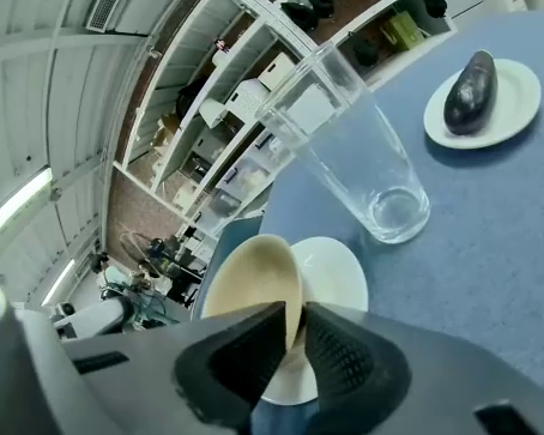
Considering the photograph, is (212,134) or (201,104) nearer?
(201,104)

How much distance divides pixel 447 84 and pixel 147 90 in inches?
70.45

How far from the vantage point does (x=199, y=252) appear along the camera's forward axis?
2448 mm

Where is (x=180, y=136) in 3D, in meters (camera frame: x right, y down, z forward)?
(-0.774, -0.661, 1.362)

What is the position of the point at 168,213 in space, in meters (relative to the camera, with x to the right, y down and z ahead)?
(-1.689, -0.048, 2.795)

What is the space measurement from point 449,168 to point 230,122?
4.951 feet

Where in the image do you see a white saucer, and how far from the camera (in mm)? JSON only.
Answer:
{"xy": [337, 266], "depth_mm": 150}

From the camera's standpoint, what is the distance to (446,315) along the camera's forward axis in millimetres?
67

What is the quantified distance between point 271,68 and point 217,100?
0.703m

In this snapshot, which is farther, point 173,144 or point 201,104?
point 173,144

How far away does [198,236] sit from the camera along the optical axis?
7.772 feet

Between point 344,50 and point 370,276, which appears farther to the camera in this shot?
point 344,50

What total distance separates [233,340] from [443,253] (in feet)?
0.436

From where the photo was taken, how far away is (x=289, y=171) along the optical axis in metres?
0.466

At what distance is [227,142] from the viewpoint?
143.7cm

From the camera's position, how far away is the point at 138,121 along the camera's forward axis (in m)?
1.306

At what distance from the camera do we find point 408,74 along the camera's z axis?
0.253 metres

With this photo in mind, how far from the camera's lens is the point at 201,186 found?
65.44 inches
